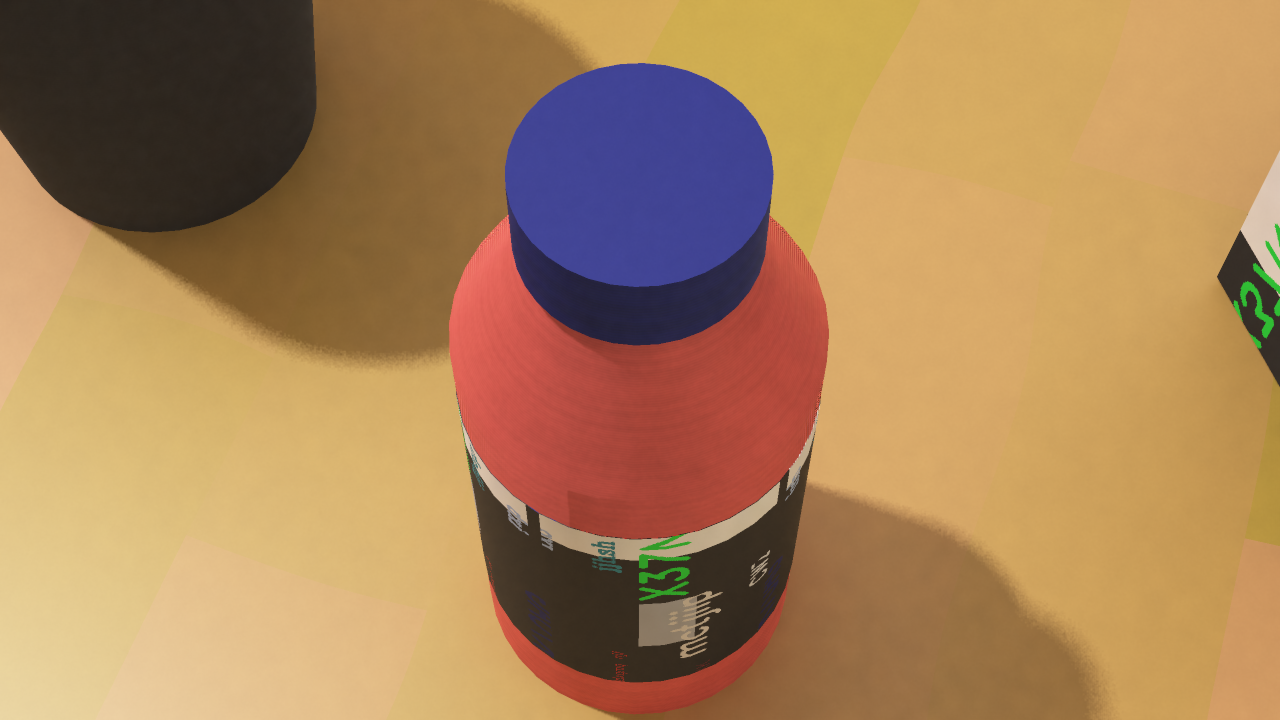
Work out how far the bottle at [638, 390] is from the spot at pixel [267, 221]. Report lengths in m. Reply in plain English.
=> Around 0.143 metres.
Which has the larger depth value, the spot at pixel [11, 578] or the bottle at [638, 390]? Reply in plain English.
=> Farther: the spot at pixel [11, 578]
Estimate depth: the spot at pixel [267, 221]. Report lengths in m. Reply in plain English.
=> About 0.354 metres.
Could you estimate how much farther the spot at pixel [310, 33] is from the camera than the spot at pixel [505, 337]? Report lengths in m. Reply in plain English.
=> Close to 0.106 metres.
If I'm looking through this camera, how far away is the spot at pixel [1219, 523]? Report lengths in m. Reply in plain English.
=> 0.326 metres from the camera.
